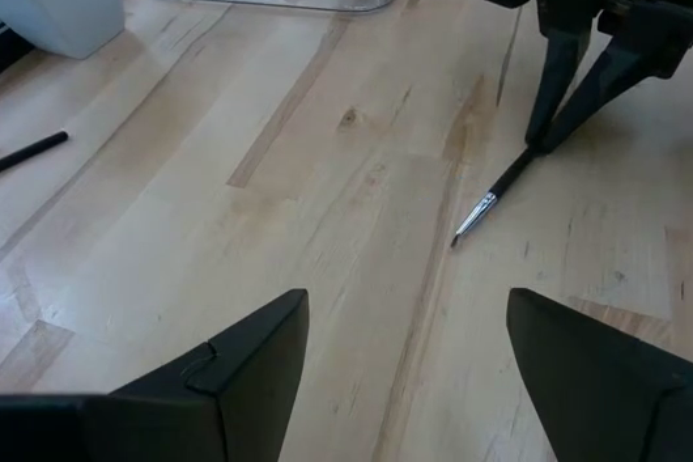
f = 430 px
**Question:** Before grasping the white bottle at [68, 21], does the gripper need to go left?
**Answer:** Yes

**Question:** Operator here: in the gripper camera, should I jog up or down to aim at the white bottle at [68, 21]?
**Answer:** up

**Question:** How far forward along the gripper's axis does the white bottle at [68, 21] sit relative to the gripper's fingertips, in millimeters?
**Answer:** 226

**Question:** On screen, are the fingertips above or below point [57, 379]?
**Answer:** Above

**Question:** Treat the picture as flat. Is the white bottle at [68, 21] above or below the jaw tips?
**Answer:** Above

